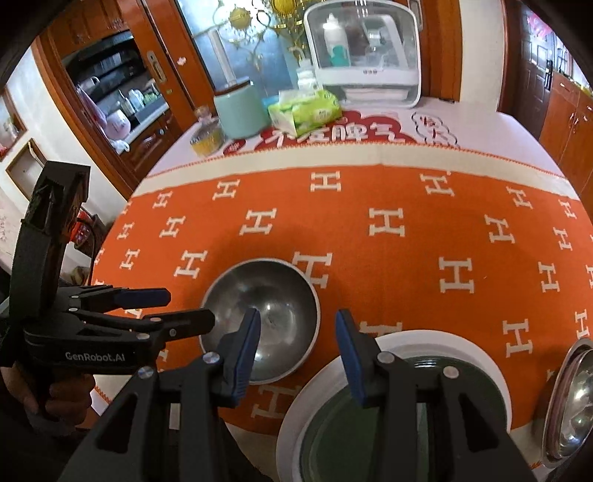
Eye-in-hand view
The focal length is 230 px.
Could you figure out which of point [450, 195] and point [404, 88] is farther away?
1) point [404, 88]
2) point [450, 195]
1
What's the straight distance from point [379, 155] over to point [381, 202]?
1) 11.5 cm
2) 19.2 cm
1
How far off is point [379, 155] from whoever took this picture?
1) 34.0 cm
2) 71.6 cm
1
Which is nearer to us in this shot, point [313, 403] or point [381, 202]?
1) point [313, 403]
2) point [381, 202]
1
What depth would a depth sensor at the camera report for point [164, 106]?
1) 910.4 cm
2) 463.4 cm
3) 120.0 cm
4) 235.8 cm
3
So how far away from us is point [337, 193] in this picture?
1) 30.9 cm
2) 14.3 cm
1
